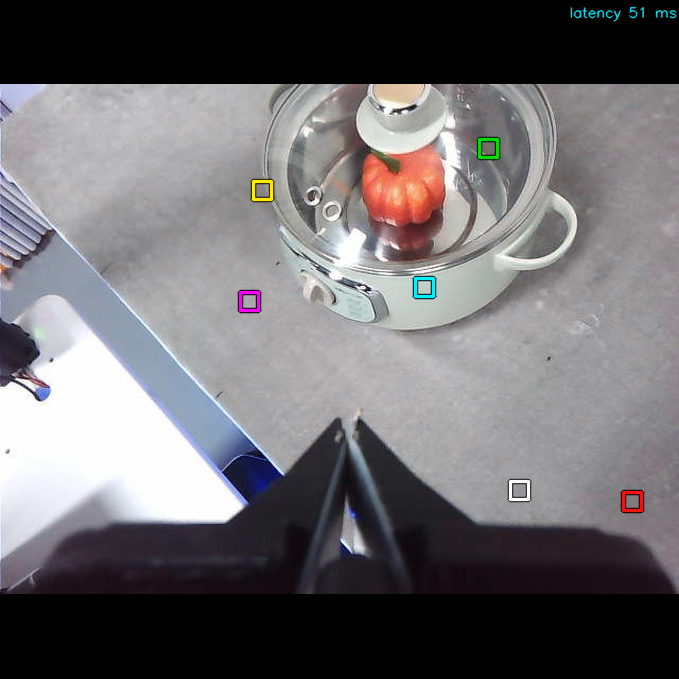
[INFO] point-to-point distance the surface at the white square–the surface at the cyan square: 20.0 cm
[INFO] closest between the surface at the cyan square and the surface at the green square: the surface at the cyan square
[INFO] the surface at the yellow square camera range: 57.7 cm
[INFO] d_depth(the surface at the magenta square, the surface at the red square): 12.4 cm
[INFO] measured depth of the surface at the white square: 42.2 cm
